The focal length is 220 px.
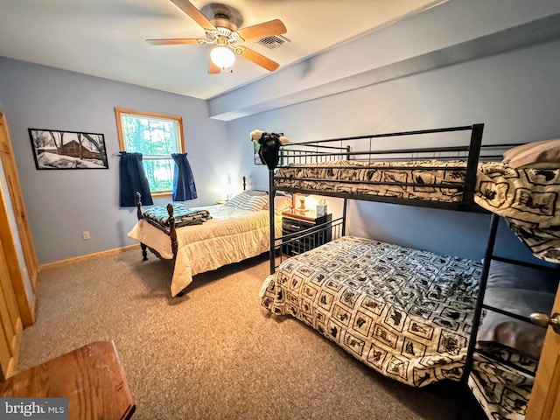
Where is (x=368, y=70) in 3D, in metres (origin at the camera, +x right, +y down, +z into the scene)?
(0.90, -1.41, 2.22)

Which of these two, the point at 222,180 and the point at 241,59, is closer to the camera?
the point at 241,59

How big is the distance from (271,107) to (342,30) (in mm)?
1688

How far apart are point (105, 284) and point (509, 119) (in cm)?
445

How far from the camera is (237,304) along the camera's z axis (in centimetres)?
227

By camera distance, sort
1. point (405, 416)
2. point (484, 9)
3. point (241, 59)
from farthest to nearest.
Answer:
point (241, 59)
point (484, 9)
point (405, 416)

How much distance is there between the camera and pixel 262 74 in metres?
3.08

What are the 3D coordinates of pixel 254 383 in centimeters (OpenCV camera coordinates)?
(-17, 114, 144)

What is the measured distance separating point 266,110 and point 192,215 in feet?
7.45

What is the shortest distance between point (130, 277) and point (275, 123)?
310 cm

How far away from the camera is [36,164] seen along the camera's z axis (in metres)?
2.88

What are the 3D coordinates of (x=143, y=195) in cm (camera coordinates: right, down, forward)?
(-226, -24, 363)

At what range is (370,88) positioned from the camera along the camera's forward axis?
2.62 metres

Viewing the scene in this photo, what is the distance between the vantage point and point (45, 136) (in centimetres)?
289

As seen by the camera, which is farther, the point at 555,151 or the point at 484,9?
the point at 484,9

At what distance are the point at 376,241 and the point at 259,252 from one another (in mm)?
1557

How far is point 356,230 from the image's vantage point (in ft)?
9.95

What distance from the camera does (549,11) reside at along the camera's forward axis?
140cm

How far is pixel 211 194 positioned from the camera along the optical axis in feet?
15.3

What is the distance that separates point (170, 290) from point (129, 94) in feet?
10.2

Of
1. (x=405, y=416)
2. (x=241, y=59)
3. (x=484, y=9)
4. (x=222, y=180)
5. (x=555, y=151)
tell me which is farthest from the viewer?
(x=222, y=180)

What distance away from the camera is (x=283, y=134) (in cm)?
365
